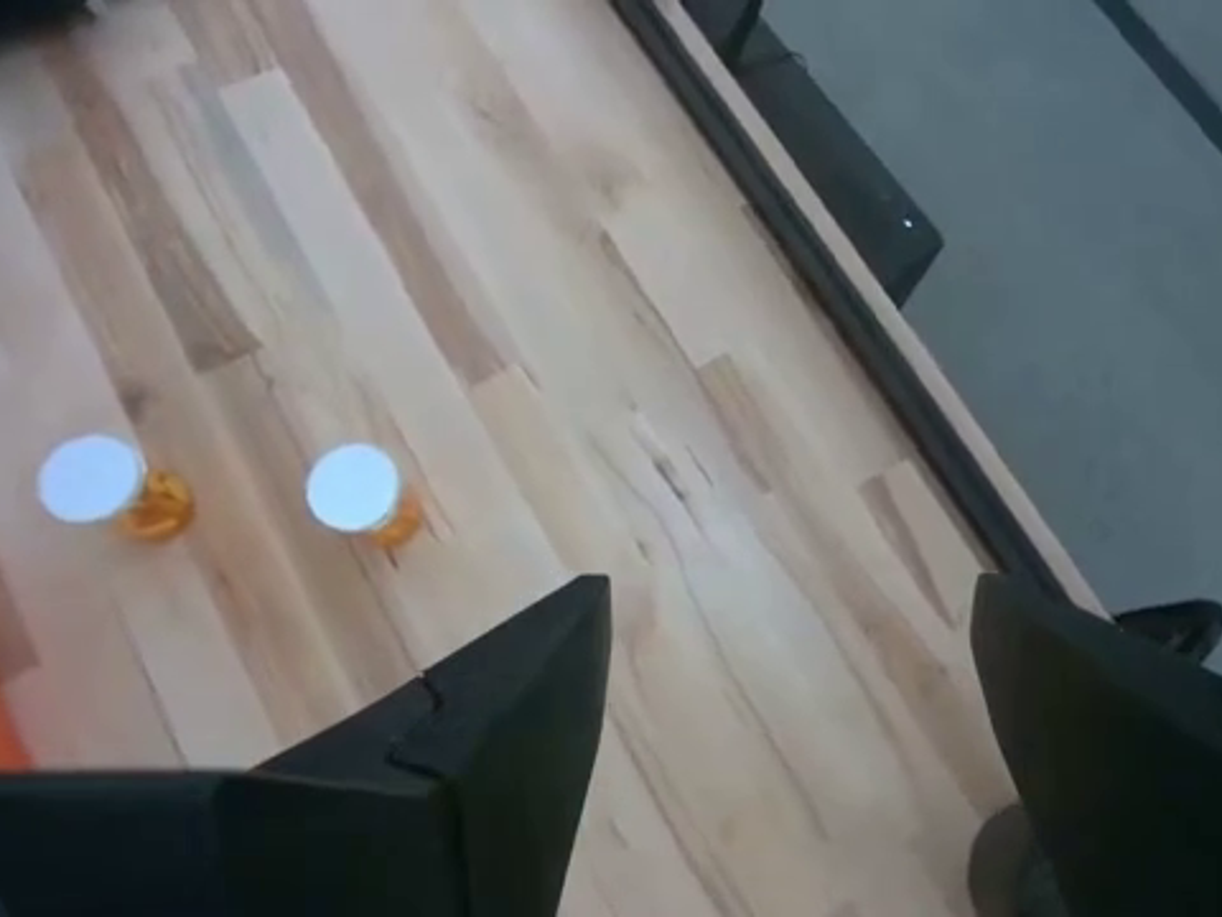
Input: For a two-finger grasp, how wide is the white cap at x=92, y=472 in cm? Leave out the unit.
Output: 4.8
